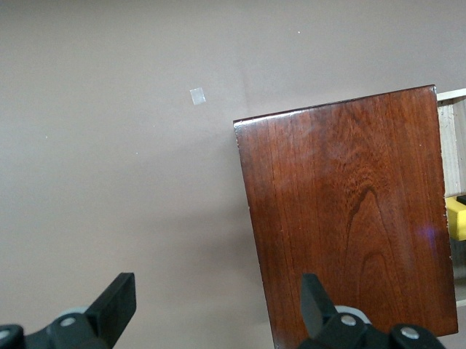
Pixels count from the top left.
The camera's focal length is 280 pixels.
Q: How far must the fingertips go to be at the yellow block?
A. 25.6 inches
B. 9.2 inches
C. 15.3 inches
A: C.
